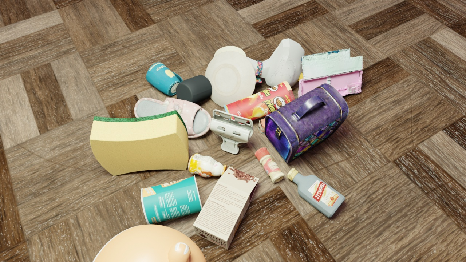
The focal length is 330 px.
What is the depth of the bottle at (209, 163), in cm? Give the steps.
Edge pixels: (188, 161), (225, 171)
Physical size across the line of sight ≈ 11.0 cm
Apparent size = √((225 − 188)² + (171 − 161)²) = 38 px
Depth = focal length × physical size / apparent size = 330 × 11.0 / 38 = 95.5 cm
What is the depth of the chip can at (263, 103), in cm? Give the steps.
Edge pixels: (226, 112), (290, 86)
Physical size across the line of sight ≈ 22.1 cm
Apparent size = √((290 − 226)² + (112 − 86)²) = 69 px
Depth = focal length × physical size / apparent size = 330 × 22.1 / 69 = 105.7 cm
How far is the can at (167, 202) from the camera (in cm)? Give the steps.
Edge pixels: (142, 207), (199, 193)
Physical size across the line of sight ≈ 15.7 cm
Apparent size = √((199 − 142)² + (207 − 193)²) = 59 px
Depth = focal length × physical size / apparent size = 330 × 15.7 / 59 = 87.8 cm
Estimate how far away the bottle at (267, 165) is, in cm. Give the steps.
Edge pixels: (259, 148), (280, 180)
Physical size across the line of sight ≈ 11.3 cm
Apparent size = √((280 − 259)² + (180 − 148)²) = 38 px
Depth = focal length × physical size / apparent size = 330 × 11.3 / 38 = 98.1 cm
